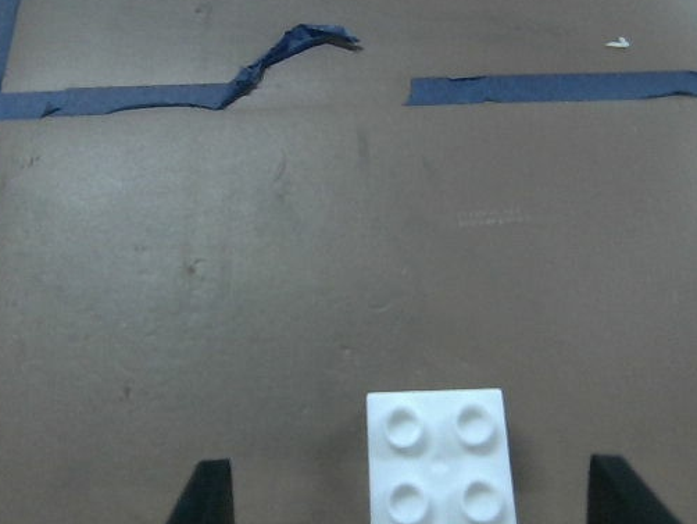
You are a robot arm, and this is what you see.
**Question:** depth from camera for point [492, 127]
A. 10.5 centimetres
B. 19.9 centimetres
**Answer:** B

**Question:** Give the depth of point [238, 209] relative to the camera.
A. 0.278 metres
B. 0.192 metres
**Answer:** B

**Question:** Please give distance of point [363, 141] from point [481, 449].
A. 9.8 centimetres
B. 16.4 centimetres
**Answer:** A

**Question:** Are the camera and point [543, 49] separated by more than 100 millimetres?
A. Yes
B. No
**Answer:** A

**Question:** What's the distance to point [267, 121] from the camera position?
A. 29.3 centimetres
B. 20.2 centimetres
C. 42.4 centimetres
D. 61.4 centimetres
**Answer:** B

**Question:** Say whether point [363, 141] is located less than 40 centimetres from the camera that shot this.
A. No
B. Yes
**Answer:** B

